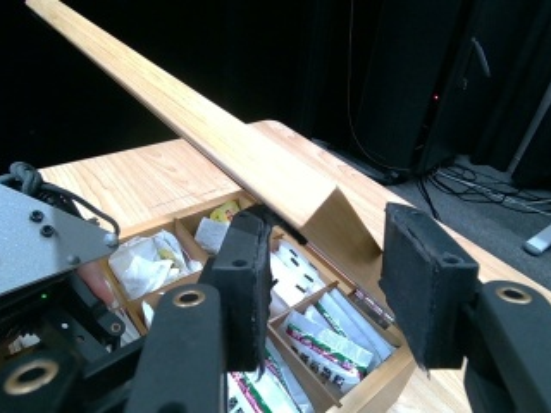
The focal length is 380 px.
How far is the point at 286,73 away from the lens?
63.20 inches

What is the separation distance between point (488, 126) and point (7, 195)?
2257 mm

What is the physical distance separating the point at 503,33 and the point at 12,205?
1918 mm

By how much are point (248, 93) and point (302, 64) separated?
265 mm

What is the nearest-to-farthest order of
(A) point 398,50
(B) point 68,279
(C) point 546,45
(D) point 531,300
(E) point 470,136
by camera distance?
(D) point 531,300, (B) point 68,279, (A) point 398,50, (C) point 546,45, (E) point 470,136

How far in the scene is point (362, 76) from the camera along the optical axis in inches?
64.06

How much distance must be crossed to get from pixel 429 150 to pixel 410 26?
0.55 meters

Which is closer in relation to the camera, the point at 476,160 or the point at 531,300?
the point at 531,300

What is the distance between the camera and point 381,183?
178.1 centimetres

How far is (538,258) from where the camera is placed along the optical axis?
148.8cm

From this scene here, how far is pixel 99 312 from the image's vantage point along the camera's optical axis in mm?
203

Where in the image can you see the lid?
[216,129]

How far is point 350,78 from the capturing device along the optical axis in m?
1.65

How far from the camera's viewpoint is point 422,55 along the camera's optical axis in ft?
4.73

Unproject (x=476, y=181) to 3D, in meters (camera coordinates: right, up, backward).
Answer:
(1.066, 0.133, -1.927)

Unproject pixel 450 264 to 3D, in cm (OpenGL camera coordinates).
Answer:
(3.3, -1.1, -6.9)

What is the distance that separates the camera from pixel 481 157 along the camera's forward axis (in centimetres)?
207.1

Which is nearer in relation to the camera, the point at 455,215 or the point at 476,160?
the point at 455,215
